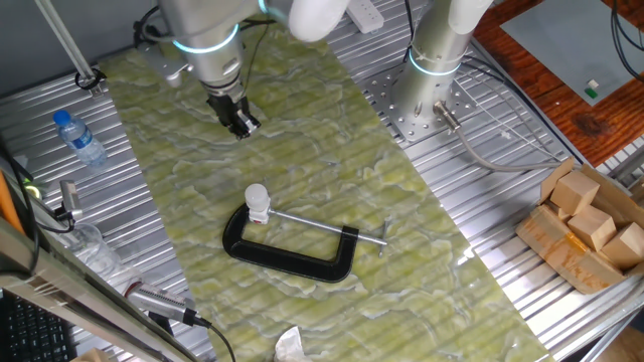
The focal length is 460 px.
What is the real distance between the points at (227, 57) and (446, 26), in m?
0.49
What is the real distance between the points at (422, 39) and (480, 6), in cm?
14.7
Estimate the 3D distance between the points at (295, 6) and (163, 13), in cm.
18.4
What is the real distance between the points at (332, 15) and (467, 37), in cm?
48.4
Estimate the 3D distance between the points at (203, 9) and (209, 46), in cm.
6.8
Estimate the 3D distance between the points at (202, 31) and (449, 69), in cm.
63.4
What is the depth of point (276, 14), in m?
0.63
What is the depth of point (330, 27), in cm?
64.7
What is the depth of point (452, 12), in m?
0.91
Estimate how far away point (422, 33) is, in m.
1.02
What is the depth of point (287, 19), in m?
0.62
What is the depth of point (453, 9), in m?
0.90
